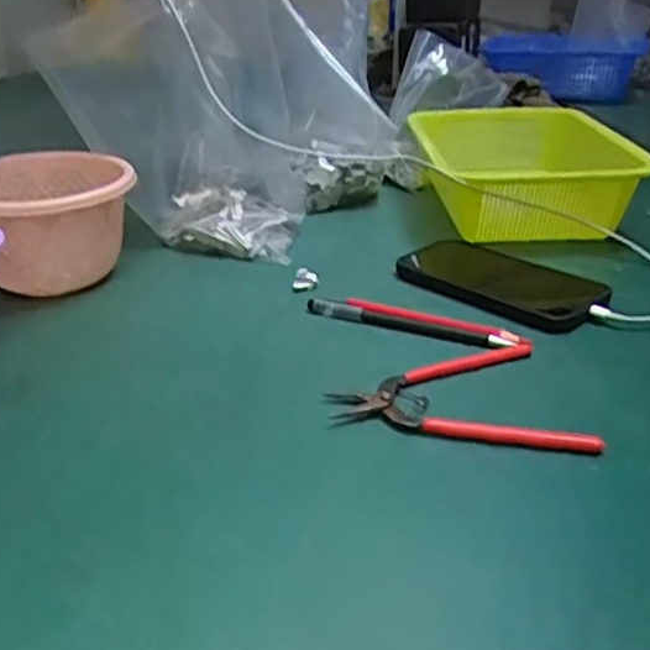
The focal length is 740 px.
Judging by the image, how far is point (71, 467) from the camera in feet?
1.31

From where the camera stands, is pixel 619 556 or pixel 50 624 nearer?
pixel 50 624

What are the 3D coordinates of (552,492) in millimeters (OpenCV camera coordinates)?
(121, 89, 395)

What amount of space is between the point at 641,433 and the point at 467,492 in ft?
0.38

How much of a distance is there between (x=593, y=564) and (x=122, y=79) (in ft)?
1.81

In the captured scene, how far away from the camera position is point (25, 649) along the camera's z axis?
0.29 m

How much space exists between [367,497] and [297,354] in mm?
155

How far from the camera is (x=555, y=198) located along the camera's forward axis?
65.1cm

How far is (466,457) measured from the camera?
0.41m

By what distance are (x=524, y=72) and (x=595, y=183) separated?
663mm

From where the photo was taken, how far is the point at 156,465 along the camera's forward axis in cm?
40.5

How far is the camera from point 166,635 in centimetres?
30.5

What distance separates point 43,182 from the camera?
65.3 centimetres

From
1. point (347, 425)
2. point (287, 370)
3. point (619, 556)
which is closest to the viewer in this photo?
point (619, 556)

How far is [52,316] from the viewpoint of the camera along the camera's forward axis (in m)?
0.57

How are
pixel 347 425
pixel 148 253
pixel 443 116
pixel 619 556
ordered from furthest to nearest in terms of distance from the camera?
1. pixel 443 116
2. pixel 148 253
3. pixel 347 425
4. pixel 619 556

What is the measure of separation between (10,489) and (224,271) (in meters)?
0.31

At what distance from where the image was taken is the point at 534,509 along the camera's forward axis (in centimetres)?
38.9

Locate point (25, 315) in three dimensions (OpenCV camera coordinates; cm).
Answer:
(-23.4, -0.7, 57.0)

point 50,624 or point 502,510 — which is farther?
point 502,510

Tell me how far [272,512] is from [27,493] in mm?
128

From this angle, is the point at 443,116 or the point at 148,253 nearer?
the point at 148,253

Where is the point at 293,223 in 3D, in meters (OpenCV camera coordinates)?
(-0.030, -0.098, 0.711)
